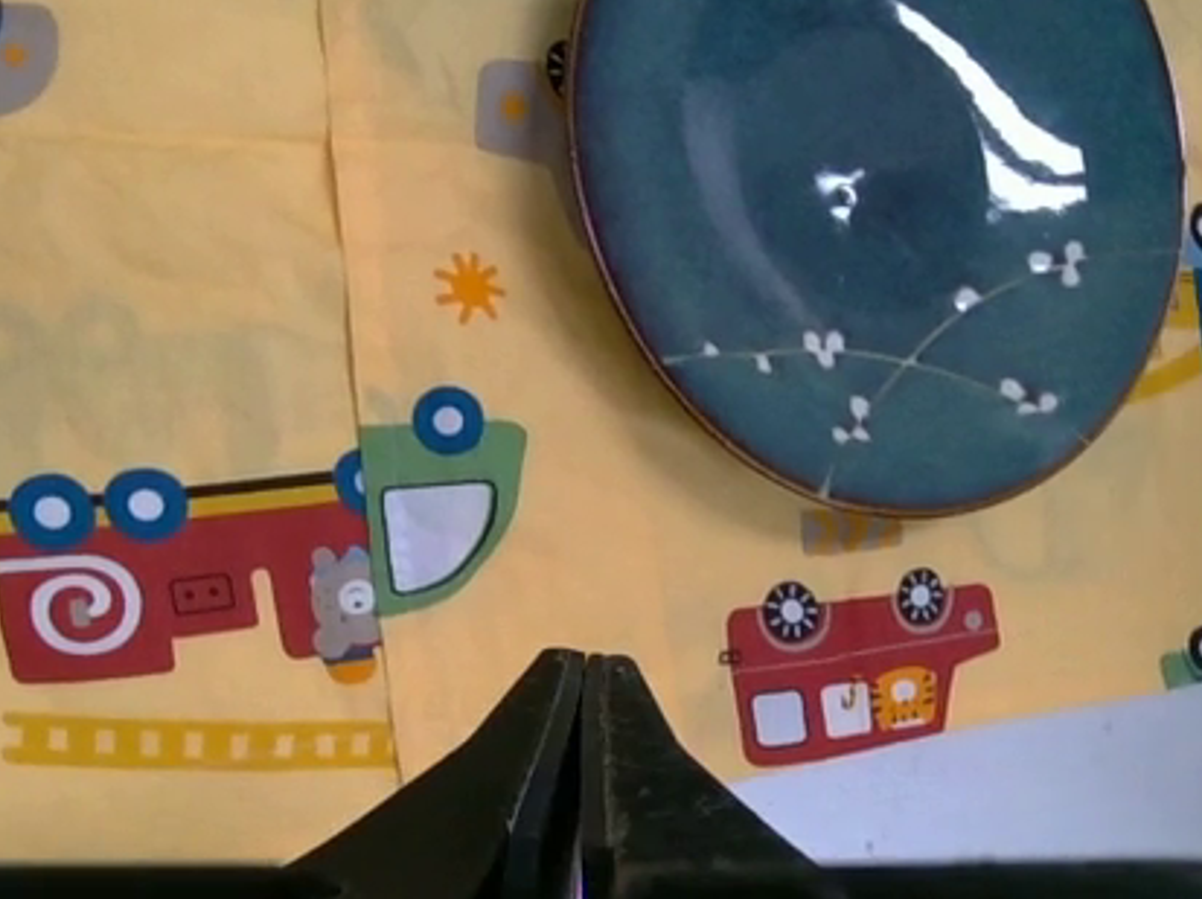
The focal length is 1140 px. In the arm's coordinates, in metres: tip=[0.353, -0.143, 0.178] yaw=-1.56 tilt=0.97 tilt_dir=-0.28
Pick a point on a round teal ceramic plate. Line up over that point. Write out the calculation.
Round teal ceramic plate: at (880, 167)
Where the gripper would land: (372, 623)
Offset right in the image: about 0.153 m
Offset up in the image: about 0.137 m
Image right, in the arm's axes = (cos(yaw), sin(yaw)) = (cos(-1.56), sin(-1.56)) = (0.011, -1.000)
Image up, in the arm's axes = (-sin(yaw), cos(yaw)) = (1.000, 0.011)
Move = offset right * image right + offset up * image up = 0.153 * (0.011, -1.000) + 0.137 * (1.000, 0.011) = (0.139, -0.151) m
Goal = tip + move = (0.353, -0.143) + (0.139, -0.151) = (0.492, -0.294) m
Distance to move = sqrt(0.139^2 + (-0.151)^2) = 0.205 m
Lined up before the move (within 0.02 m)? 0.205 >= 0.02, so no
